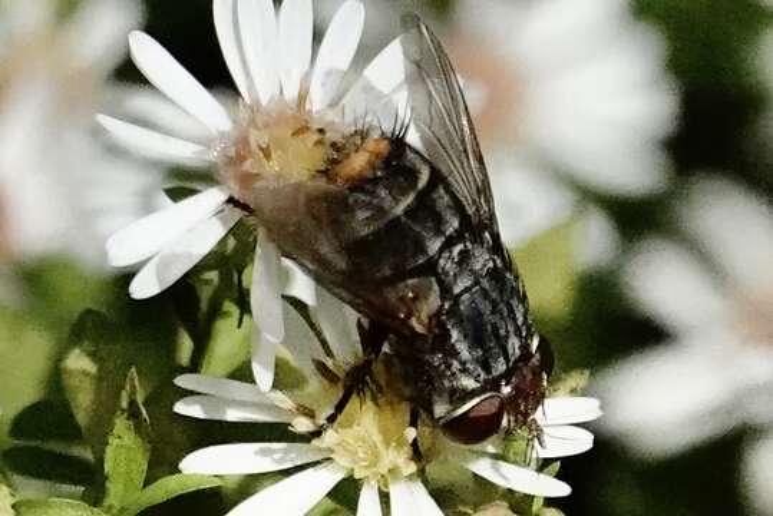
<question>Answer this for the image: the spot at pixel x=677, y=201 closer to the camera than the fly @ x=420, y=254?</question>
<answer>no</answer>
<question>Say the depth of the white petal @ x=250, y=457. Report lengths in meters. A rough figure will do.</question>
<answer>Somewhere near 0.07 m.</answer>
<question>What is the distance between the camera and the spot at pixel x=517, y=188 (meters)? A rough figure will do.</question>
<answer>Looks like 0.09 m.</answer>
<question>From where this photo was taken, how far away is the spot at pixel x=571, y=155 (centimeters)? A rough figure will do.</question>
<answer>The depth is 9 cm.</answer>
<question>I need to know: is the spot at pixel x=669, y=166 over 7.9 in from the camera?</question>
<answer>no</answer>
